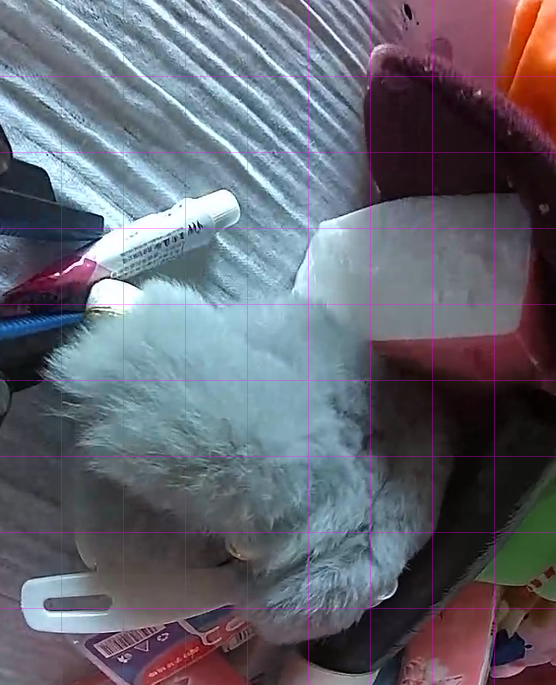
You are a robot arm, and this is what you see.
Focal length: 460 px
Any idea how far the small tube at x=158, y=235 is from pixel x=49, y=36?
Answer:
Close to 64 mm.
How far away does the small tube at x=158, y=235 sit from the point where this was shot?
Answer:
It's about 120 mm away.
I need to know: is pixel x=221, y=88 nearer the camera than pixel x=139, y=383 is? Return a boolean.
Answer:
False
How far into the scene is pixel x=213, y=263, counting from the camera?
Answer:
Maybe 142 mm.
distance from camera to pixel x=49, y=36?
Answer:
The depth is 91 mm.
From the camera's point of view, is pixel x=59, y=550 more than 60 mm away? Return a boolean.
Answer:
True
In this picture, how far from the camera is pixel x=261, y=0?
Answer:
Approximately 129 mm.
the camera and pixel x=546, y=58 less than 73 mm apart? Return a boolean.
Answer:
False
